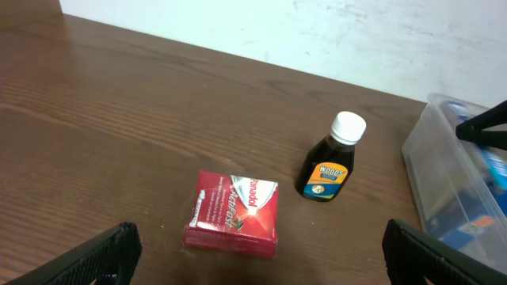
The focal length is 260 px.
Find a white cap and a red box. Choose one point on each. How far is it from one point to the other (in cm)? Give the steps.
White cap: pixel (349, 123), depth ≈ 25.1 cm
Red box: pixel (231, 226), depth ≈ 23.1 cm
Offset in the image plane ≈ 14.7 cm
Depth offset = 25.1 - 23.1 = 2.0 cm
Total distance = sqrt(offset in the image plane^2 + depth offset^2) = sqrt(14.7^2 + 2.0^2) = 14.8 cm
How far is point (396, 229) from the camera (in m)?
0.09
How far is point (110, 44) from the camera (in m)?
0.53
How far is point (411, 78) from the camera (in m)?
0.57
